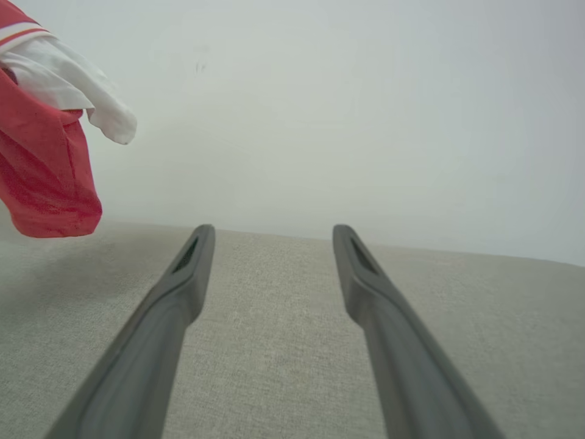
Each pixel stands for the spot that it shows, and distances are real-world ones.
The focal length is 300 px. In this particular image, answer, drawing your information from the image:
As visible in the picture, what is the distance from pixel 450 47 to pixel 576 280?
14.47 inches

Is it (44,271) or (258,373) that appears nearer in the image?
(258,373)

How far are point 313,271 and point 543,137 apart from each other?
0.450 meters

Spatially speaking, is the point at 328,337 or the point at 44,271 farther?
the point at 44,271

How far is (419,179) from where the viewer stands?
553mm

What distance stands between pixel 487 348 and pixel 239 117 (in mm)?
501

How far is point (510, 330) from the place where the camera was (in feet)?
0.950

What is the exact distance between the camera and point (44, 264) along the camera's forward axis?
0.358 m

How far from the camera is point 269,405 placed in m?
0.210

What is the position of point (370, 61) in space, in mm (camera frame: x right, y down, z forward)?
(127, -258, 488)

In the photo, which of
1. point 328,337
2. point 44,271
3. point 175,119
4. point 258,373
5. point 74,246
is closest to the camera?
point 258,373

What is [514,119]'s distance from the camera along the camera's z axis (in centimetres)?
49.2

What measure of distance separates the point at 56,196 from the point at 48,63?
0.360ft

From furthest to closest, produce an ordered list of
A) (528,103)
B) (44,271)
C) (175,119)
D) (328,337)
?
1. (175,119)
2. (528,103)
3. (44,271)
4. (328,337)

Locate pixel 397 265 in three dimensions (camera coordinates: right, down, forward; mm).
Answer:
(133, 58, 389)

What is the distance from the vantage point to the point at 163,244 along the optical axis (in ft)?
1.377

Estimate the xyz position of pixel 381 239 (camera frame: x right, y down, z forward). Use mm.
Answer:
(177, 39, 609)

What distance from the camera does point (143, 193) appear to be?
2.151ft

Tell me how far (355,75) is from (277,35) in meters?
0.148

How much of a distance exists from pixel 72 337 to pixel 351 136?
0.492m

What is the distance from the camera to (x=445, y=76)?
48.2 cm

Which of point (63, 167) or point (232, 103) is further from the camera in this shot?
point (232, 103)

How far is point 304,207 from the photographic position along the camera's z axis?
1.992ft
